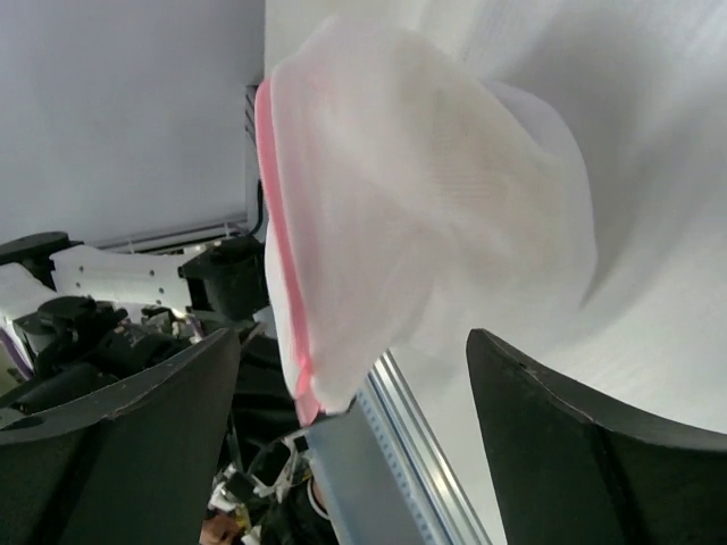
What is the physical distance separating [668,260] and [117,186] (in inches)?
30.26

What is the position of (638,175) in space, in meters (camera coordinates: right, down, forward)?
(0.111, -0.041, 0.178)

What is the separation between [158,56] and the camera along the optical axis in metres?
0.594

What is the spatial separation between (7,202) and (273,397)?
632 millimetres

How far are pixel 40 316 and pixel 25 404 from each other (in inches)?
4.42

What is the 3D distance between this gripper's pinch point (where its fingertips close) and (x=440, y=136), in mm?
85

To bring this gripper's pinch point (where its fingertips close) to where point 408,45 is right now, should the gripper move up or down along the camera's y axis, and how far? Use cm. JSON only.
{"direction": "up", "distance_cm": 10.6}

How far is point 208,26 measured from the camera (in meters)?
0.591

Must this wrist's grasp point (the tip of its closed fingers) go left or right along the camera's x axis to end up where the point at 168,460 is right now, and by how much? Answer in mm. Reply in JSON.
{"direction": "left", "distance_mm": 37}

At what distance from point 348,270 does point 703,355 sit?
0.468ft

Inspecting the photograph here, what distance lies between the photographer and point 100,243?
0.791m

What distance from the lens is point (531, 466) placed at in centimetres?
9.5

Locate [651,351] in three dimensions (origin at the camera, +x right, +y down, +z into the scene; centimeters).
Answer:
(12.5, 3.3, 19.1)

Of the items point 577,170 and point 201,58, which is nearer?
point 577,170

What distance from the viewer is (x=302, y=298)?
16.6 cm

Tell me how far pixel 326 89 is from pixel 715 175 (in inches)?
5.55

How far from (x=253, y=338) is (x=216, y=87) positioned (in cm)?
49.9

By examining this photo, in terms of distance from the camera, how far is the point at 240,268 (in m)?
0.474

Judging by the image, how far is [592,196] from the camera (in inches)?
7.84

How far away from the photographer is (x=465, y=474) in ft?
1.190

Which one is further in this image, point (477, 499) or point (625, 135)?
point (477, 499)

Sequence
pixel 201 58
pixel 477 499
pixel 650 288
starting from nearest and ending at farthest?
pixel 650 288 < pixel 477 499 < pixel 201 58

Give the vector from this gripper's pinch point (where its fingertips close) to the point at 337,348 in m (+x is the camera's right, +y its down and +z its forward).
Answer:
(-0.006, 0.008, 0.026)

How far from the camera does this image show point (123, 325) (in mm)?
356

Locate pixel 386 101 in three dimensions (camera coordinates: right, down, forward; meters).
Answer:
(0.009, -0.065, 0.165)

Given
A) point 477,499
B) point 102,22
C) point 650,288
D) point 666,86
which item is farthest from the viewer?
point 102,22

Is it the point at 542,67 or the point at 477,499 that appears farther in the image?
the point at 477,499
